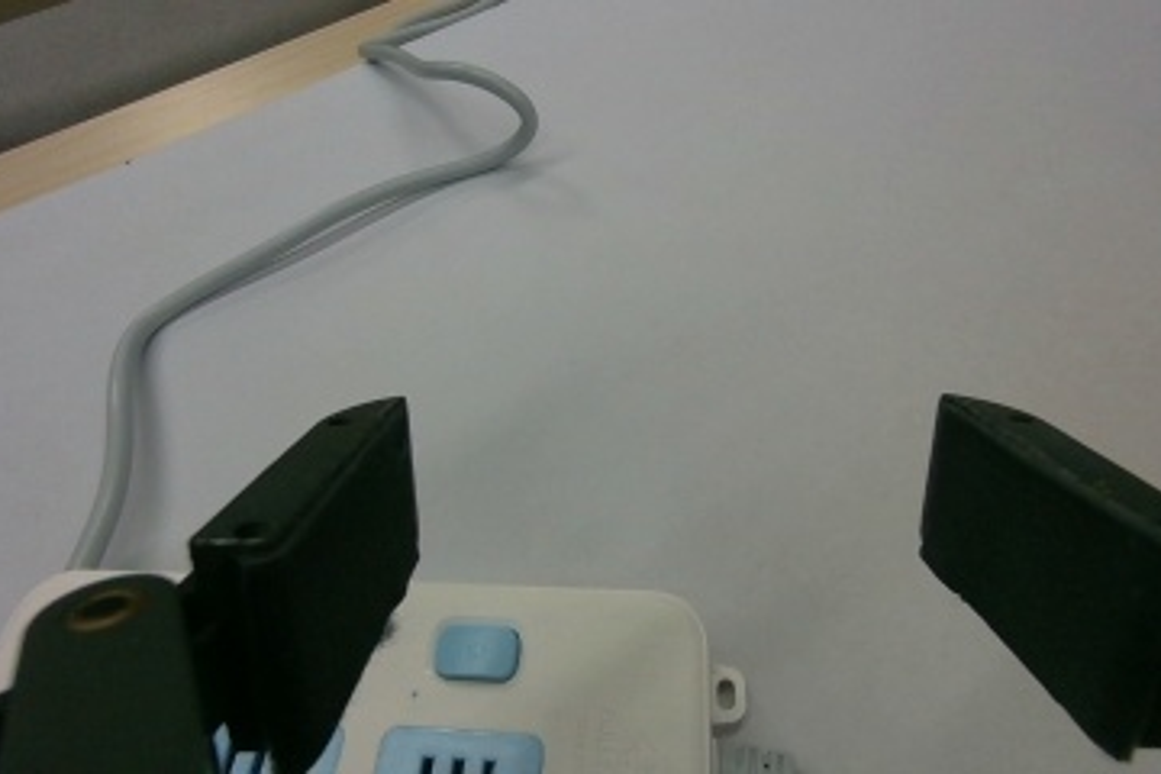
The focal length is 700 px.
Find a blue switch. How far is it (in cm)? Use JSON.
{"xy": [475, 646], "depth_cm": 15.2}
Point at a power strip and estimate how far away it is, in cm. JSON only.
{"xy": [527, 682], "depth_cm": 15.0}
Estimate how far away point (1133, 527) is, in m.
0.07
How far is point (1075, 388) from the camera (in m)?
0.22
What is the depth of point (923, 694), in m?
0.17
